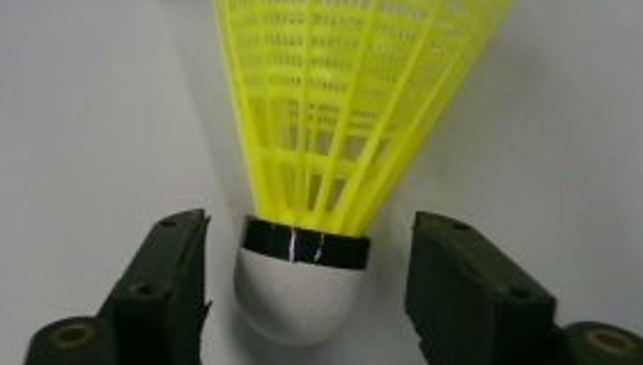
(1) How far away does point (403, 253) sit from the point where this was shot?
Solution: 12 centimeters.
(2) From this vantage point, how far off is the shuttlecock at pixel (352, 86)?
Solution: 9 centimeters.
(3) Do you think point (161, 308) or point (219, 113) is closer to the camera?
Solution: Point (161, 308).
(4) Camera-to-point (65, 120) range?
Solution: 13 centimeters.
